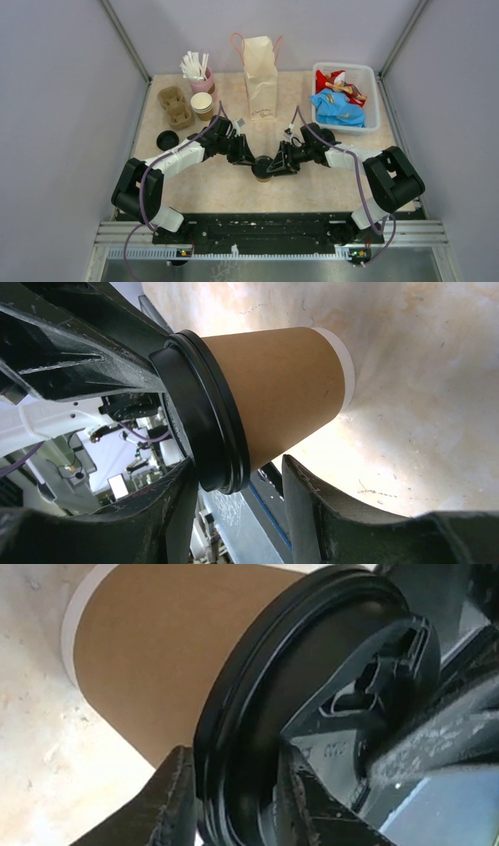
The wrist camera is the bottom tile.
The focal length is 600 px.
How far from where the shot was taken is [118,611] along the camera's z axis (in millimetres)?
180

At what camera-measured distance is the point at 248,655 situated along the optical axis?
0.452 feet

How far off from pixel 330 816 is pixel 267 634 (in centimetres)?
5.3

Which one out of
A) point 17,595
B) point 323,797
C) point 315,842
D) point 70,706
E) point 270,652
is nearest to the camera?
point 315,842

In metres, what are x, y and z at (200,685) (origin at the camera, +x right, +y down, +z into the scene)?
(-0.012, -0.005, 0.148)

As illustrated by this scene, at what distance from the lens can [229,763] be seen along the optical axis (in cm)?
14.0

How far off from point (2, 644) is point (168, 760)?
3.37 inches

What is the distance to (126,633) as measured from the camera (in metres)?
0.174

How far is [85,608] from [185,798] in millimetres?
100

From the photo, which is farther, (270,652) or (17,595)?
(17,595)

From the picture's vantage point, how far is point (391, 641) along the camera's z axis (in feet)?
0.502

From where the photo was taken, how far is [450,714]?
0.172 m

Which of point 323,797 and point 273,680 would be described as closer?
point 323,797

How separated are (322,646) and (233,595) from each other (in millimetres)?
31

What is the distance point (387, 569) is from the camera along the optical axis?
0.203 meters

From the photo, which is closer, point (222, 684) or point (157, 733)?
point (222, 684)

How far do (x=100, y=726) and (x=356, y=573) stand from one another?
0.126m

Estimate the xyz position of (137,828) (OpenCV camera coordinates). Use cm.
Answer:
(-1.8, 1.9, 9.3)

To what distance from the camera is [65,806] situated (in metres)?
0.235

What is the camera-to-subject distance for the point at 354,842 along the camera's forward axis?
0.089m

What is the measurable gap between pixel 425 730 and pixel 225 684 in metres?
0.068

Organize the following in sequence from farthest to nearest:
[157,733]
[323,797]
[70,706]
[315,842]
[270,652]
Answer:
[70,706]
[157,733]
[270,652]
[323,797]
[315,842]

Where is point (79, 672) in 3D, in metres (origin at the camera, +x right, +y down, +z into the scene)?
(-0.057, -0.011, 0.198)
